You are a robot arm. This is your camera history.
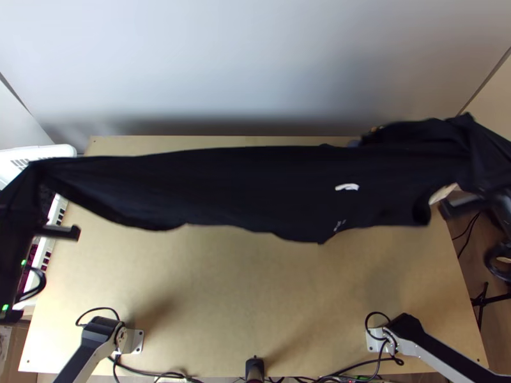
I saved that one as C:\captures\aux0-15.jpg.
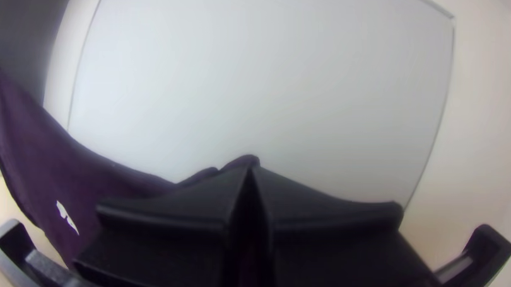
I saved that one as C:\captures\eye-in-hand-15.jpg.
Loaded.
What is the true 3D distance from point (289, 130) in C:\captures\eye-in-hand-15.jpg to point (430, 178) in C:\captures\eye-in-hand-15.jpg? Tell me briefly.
I get 64.6 cm.

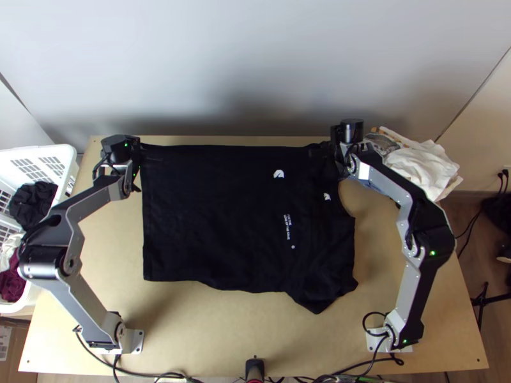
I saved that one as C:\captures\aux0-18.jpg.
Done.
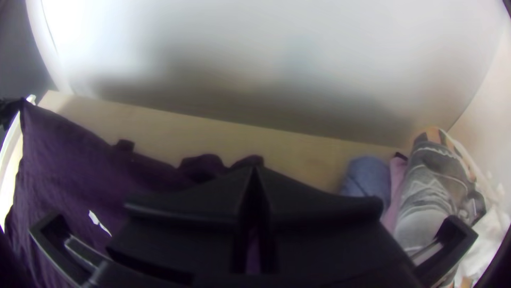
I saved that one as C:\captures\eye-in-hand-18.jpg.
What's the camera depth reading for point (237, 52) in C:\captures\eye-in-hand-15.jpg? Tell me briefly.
75.3 cm or so.

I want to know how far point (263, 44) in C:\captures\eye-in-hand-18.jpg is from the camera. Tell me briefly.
34.3 cm or so.

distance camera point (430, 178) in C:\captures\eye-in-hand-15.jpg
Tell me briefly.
About 67.6 cm from the camera.

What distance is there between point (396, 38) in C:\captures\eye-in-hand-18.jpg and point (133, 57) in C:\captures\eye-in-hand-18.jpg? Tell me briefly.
About 66.4 cm apart.

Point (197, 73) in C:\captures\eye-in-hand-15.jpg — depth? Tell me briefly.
79.6 cm or so.

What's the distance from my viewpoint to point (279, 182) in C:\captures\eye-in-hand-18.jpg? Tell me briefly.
Maybe 6.5 cm.

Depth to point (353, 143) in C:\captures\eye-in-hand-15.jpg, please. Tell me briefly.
Roughly 72.8 cm from the viewpoint.

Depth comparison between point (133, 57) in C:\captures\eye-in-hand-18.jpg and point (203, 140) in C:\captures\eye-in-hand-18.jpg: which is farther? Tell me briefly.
I think point (133, 57) in C:\captures\eye-in-hand-18.jpg.

